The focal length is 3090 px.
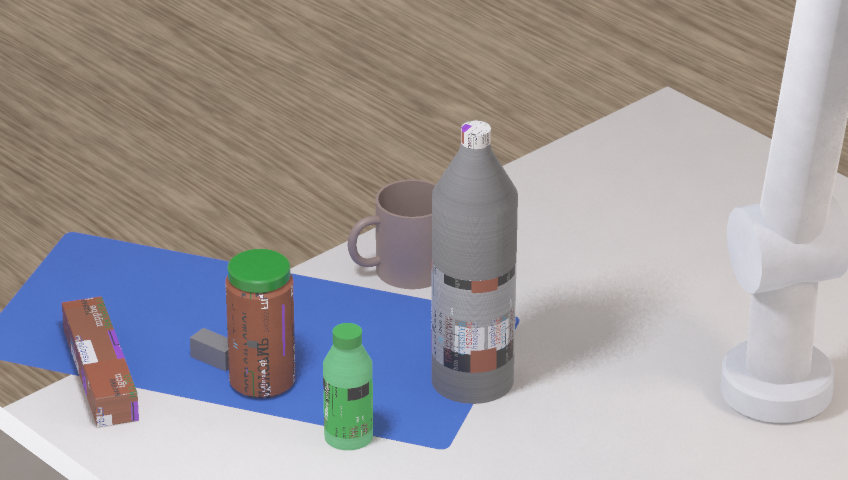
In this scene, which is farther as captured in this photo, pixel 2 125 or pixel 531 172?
pixel 2 125

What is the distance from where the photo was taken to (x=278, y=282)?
10.477ft

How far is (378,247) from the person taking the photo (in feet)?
11.296

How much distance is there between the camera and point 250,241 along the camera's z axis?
4977mm

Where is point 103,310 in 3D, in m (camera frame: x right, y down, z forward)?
(-0.346, 0.076, 3.339)

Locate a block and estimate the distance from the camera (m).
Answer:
(210, 348), 3.304 m

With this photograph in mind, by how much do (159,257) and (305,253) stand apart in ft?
4.775

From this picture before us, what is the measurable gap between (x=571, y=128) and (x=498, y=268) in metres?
2.124

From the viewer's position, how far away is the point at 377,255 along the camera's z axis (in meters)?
3.453

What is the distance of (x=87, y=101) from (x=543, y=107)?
0.789 meters

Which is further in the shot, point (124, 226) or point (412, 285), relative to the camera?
point (124, 226)

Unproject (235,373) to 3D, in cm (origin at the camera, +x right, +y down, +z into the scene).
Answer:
(-19.8, 14.1, 325.7)

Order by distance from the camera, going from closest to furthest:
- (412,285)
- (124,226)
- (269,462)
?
(269,462)
(412,285)
(124,226)

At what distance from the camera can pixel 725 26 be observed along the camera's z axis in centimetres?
558.8

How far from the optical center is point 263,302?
10.480 ft

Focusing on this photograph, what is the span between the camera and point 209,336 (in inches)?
130.60

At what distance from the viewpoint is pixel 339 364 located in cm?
313.9

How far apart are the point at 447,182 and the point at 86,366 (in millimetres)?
437
